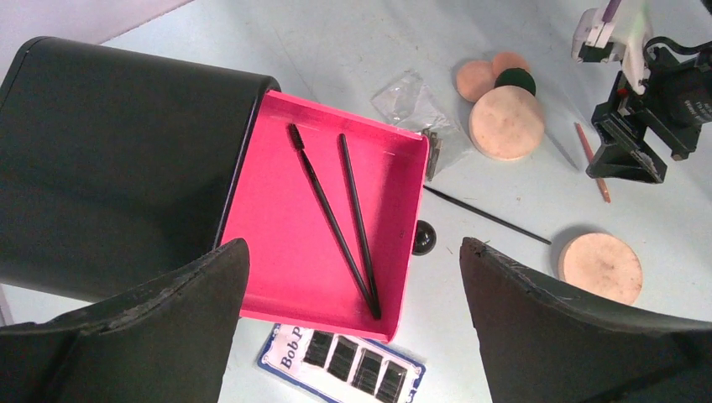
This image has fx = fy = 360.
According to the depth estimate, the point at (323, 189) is 0.31 meters from the camera.
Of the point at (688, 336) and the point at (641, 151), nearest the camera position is the point at (688, 336).
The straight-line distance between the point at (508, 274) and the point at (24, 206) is 0.31 meters.
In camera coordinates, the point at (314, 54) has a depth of 0.47 meters.
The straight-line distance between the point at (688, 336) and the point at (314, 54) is 0.49 meters.
